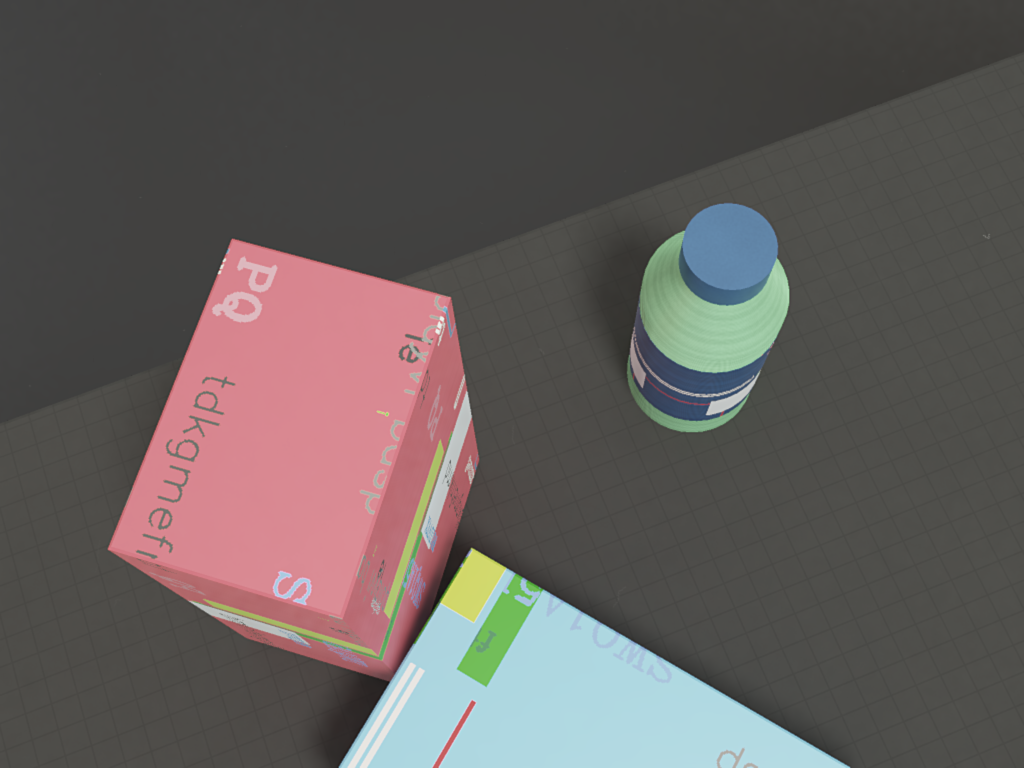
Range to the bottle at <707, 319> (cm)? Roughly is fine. 43cm
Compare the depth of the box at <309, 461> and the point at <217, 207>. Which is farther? the point at <217, 207>
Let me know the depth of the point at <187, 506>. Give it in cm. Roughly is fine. 34cm
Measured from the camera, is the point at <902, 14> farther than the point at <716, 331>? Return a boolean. true
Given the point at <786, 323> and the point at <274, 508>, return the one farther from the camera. the point at <786, 323>
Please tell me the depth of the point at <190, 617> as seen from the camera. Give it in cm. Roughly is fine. 50cm
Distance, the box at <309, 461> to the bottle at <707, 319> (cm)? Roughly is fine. 15cm
